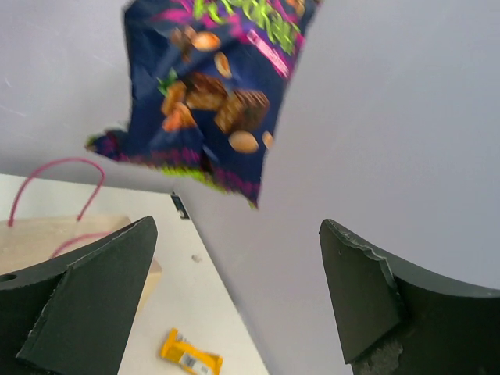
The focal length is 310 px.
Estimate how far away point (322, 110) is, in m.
0.69
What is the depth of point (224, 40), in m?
0.21
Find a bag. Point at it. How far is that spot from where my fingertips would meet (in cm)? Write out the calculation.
Where the fingertips would meet: pixel (237, 226), depth ≈ 14.9 cm
Bag: pixel (212, 62), depth ≈ 21.2 cm
Ahead = object depth - fingertip depth = 21.2 - 14.9 = 6.3 cm
Right of the fingertips ≈ -2.0 cm
Down from the fingertips ≈ -10.6 cm
Distance = √(ahead² + right² + down²) = √(6.3² + (-2.0)² + (-10.6)²) = 12.5 cm
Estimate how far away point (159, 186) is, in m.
1.03
